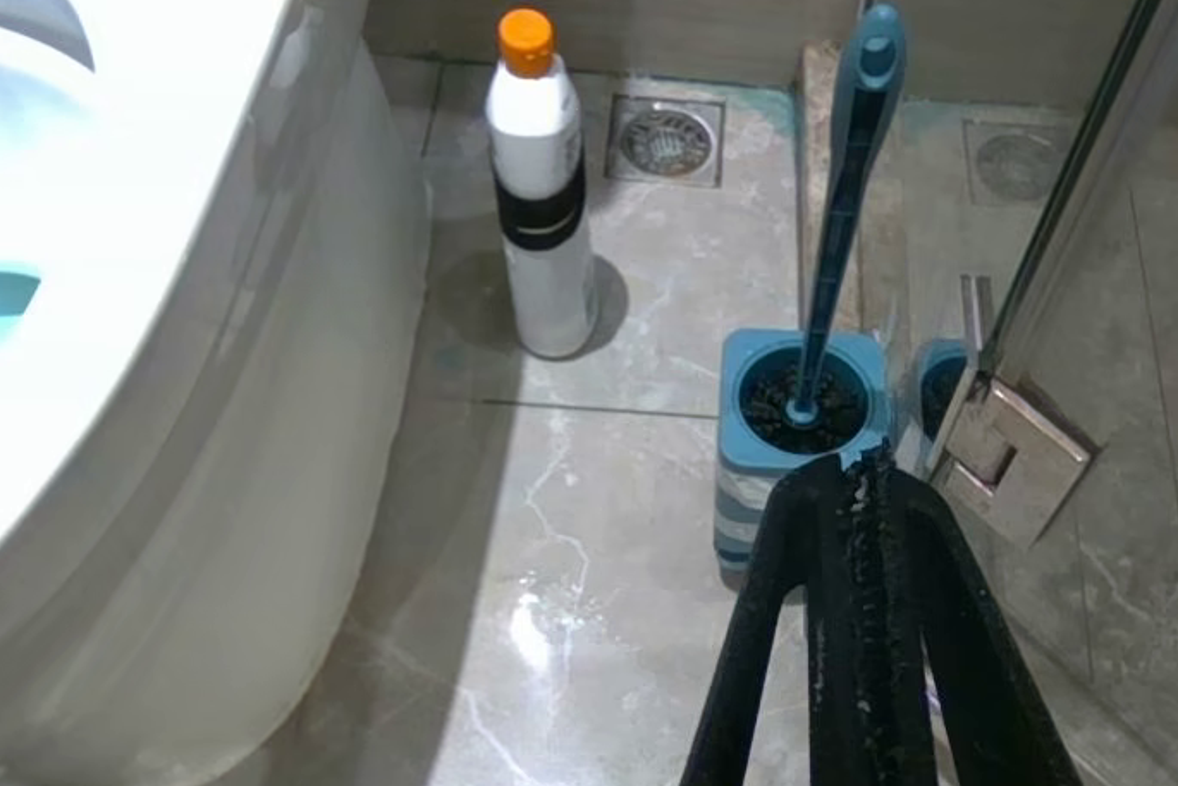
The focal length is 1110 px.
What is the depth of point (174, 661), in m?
0.536
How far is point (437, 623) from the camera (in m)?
0.745
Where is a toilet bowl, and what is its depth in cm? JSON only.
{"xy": [31, 193], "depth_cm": 54.5}
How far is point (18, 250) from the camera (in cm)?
56.2
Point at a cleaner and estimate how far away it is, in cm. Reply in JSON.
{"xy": [528, 95], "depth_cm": 64.6}
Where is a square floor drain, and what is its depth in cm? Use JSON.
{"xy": [666, 133], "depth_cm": 94.5}
